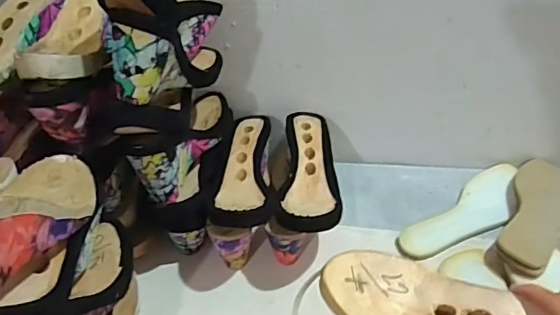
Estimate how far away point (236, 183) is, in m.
0.679
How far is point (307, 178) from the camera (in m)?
0.670
